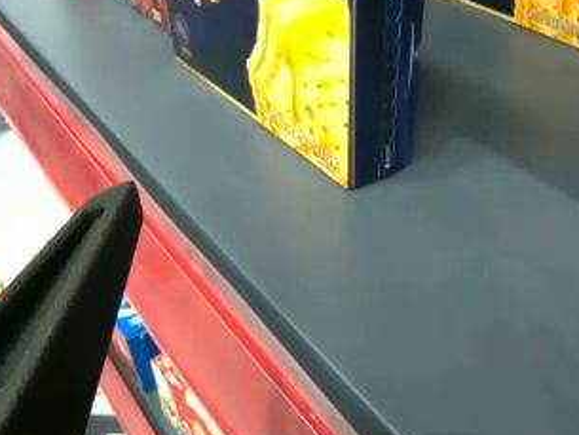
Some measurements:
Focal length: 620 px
camera range to the shelf at pixel (494,320) (inches) = 7.9
the cracker boxes at pixel (304,54) camera distance (inches) = 10.0
depth reading for the surface at (342,299) (inches) = 8.4
depth to the surface at (342,105) (inches) = 9.7
range to the surface at (496,4) (inches) = 16.3
the surface at (354,318) range from camera (inches) = 8.1
depth to the surface at (44,8) (inches) = 16.9
the surface at (547,308) camera distance (inches) = 7.9
